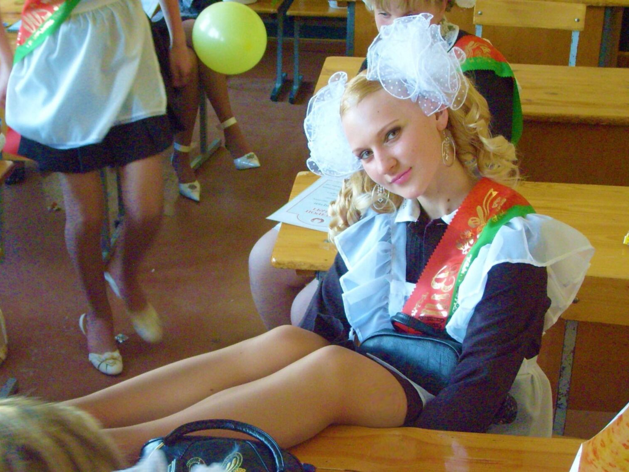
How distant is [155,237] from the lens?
2258 mm

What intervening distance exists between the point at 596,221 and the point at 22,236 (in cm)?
249

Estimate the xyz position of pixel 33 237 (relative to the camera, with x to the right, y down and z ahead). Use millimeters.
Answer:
(-1274, 9, 3095)

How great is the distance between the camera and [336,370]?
3.68ft

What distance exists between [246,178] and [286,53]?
7.32 ft

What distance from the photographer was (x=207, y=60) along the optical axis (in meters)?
2.71

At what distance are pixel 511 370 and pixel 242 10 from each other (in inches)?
75.0

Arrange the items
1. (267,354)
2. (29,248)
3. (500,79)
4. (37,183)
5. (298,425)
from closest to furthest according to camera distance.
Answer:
(298,425) → (267,354) → (500,79) → (29,248) → (37,183)

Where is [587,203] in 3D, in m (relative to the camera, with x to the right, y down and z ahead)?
(0.67, -0.08, 1.68)

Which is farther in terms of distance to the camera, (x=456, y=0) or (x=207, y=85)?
(x=207, y=85)

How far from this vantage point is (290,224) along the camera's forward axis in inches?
63.9

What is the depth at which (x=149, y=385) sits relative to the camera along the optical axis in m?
1.13

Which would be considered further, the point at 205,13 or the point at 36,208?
the point at 36,208

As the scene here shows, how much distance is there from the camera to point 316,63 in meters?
5.28

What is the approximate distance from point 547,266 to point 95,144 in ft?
4.67

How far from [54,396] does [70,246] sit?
476 millimetres

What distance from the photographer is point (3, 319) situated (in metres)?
2.42

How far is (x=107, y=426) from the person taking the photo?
1.06 metres

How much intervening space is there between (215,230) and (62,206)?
0.80 m

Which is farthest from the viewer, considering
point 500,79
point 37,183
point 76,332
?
point 37,183

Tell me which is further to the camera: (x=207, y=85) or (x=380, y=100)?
(x=207, y=85)

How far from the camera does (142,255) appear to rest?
2249mm

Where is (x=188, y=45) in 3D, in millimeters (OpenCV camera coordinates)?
(-618, -936, 3356)
